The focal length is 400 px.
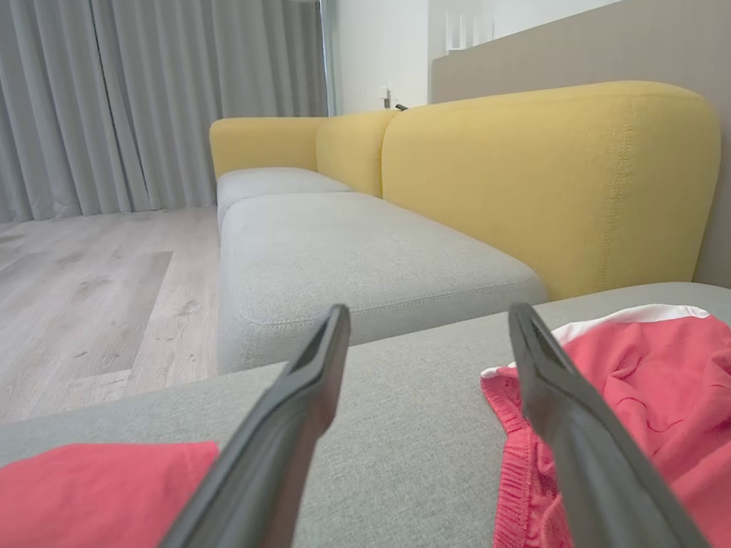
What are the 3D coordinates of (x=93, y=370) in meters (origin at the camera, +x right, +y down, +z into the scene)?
(-0.690, 0.249, 1.109)

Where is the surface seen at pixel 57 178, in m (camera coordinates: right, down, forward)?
(-2.055, -0.638, 2.963)

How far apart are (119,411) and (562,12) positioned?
5.414ft

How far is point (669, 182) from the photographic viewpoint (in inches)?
24.68

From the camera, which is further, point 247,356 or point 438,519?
point 247,356

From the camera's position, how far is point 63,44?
2.774 meters

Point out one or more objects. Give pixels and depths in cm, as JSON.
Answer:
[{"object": "yellow backrest", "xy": [557, 178], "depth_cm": 72.2}, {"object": "shorts", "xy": [722, 430], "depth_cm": 22.0}]

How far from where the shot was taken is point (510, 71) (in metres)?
1.239

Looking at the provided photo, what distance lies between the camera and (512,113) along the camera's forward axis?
0.860 meters

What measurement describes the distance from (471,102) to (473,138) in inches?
6.22

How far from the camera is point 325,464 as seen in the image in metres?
0.255

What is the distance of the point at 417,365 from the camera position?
1.185 ft

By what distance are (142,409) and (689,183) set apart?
863 millimetres

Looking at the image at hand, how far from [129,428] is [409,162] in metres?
1.177

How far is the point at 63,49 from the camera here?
2.781 m

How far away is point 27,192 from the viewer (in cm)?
292.4

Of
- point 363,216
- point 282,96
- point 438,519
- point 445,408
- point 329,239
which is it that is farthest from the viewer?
point 282,96

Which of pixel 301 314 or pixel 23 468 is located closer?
pixel 23 468
